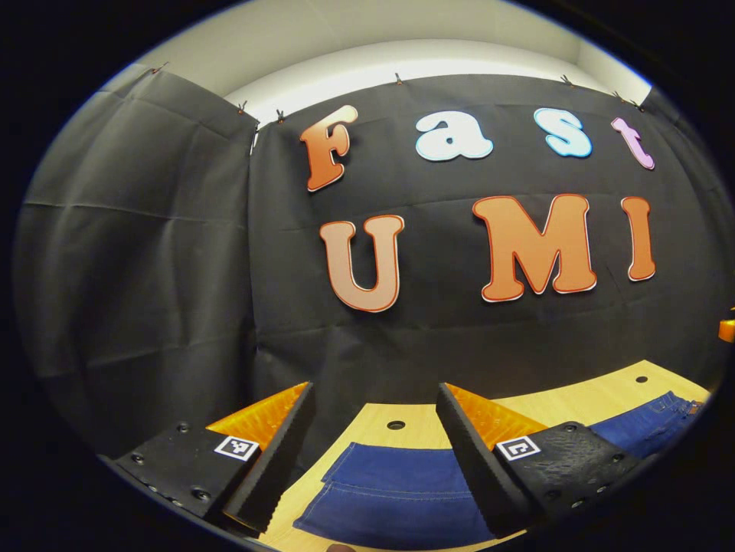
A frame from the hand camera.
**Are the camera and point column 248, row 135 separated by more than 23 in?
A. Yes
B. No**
A

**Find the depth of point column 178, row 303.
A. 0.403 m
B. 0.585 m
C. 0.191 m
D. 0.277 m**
B

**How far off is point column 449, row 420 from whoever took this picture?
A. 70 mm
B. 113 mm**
B

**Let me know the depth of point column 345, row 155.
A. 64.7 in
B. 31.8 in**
B

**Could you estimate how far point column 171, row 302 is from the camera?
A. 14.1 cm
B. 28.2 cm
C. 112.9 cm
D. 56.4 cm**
D

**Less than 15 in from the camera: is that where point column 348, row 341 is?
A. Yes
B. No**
B

